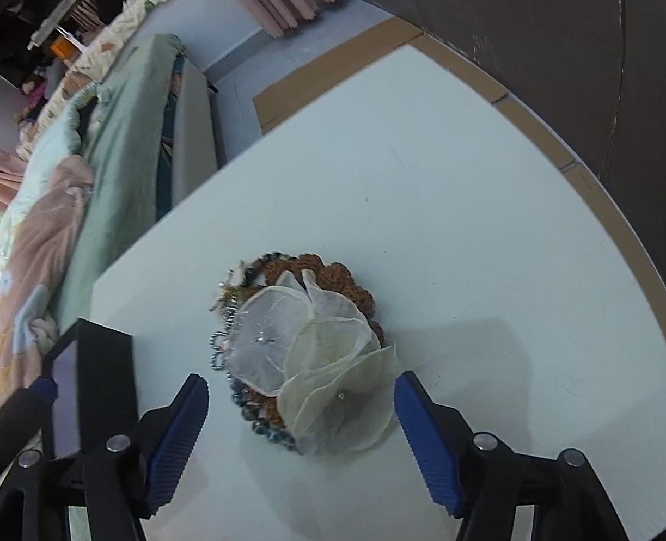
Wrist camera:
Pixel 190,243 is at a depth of 27.2 cm.
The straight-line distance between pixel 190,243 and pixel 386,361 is 20.2 cm.
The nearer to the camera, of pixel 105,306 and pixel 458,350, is pixel 458,350.
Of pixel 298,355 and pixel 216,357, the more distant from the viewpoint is pixel 216,357.
